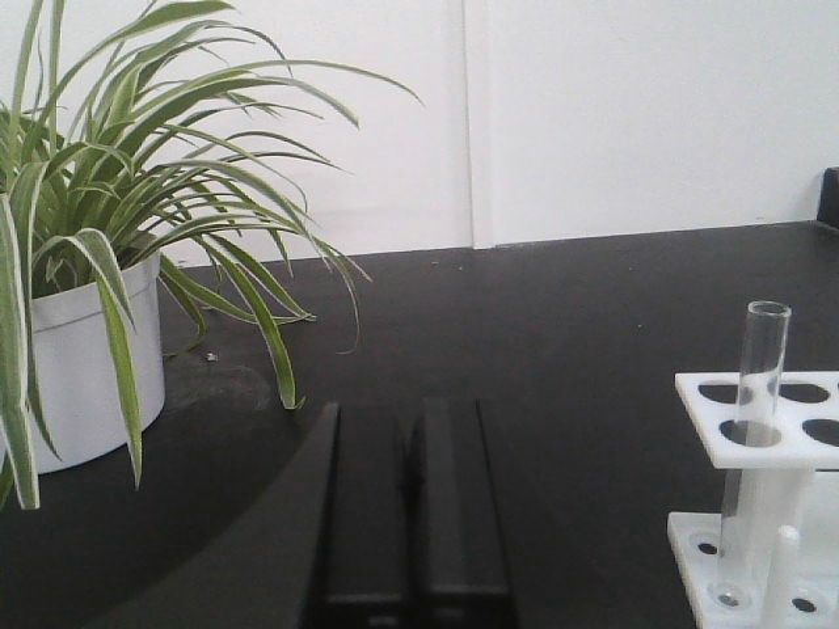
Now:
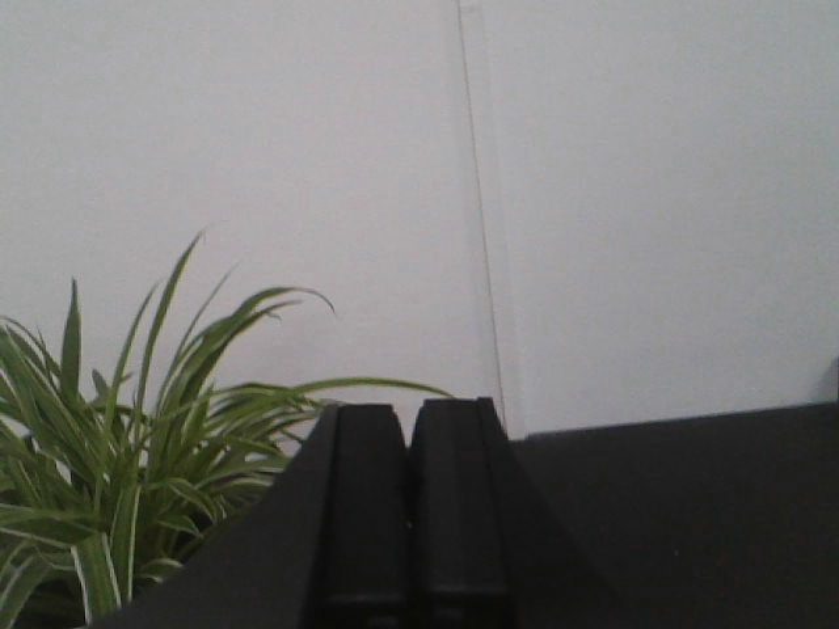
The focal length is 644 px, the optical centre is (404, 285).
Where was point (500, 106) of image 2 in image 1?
out of view
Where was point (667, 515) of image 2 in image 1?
[636, 300]
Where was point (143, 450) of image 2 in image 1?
[60, 155]
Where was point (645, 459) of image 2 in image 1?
[616, 261]
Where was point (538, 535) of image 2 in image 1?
on the gripper
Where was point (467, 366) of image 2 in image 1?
[436, 166]
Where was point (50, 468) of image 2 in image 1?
out of view
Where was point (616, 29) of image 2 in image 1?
out of view
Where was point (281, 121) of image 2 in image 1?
out of view
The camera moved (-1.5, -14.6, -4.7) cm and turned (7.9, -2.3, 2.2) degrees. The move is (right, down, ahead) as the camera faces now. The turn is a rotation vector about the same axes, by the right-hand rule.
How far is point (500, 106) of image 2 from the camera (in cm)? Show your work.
Same point in image 1: out of view, so can't triangulate
Depth ≈ 79.3 cm
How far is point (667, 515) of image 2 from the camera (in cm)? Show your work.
Same point in image 1: (636, 300)
Lens distortion: small
Corrected for the turn = (636, 300) rotated by (-7.9, 2.3, -2.2) degrees = (671, 381)
Parallax in y = 381 − 515 = -134 px
Pixels from centre = 381 − 285 = 96 px
Depth = (focal length × move down − pixels from centre × move ahead) / parallax = (644 × (-14.6) − 96 × (-4.7)) / (-134) = (-9402.4 − (-451.2)) / (-134) = -8951.2 / (-134) = 66.8 cm
